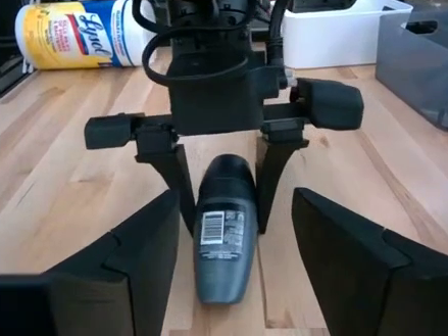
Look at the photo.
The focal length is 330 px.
From the image, the width of the dark grey oblong tube is estimated at 4.3 centimetres.
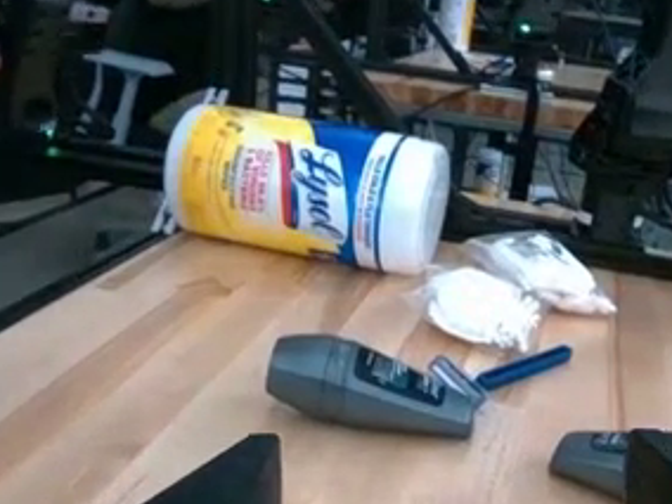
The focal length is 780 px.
From the image, the width of the wipes canister is estimated at 10.0 centimetres.
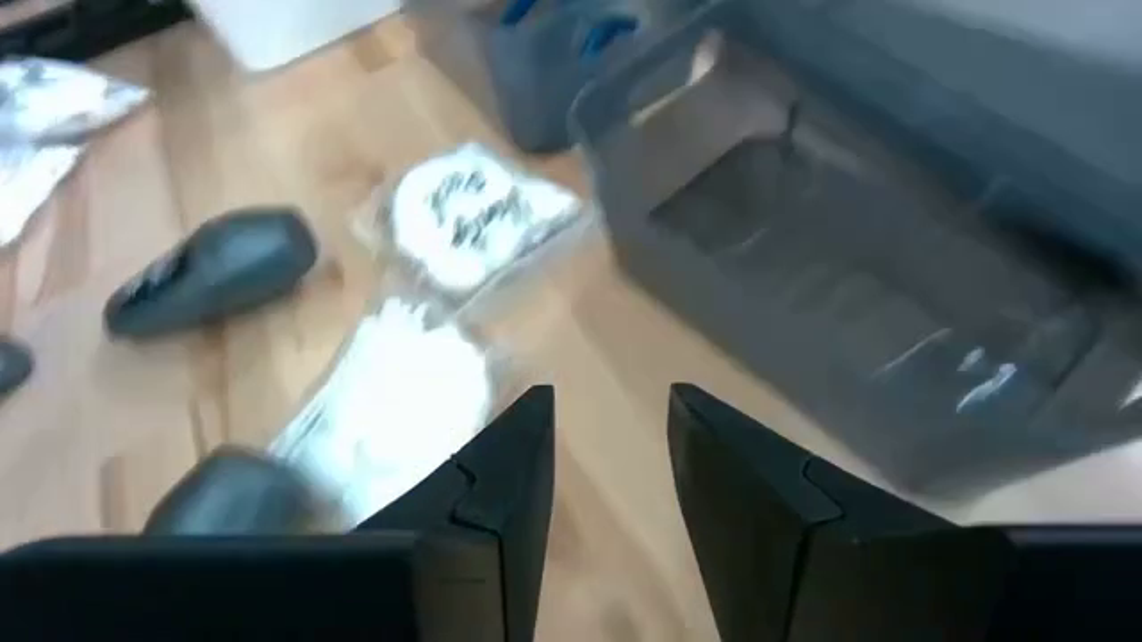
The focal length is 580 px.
From the image, the width of the round white packet at <466, 209> is estimated at 7.4 centimetres.
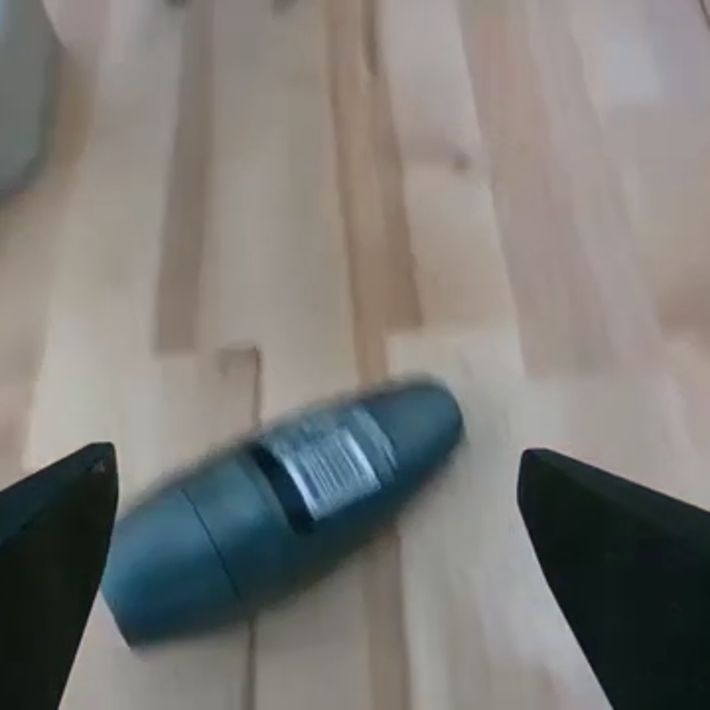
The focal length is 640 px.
From the image, the width of the dark grey tube is estimated at 4.2 centimetres.
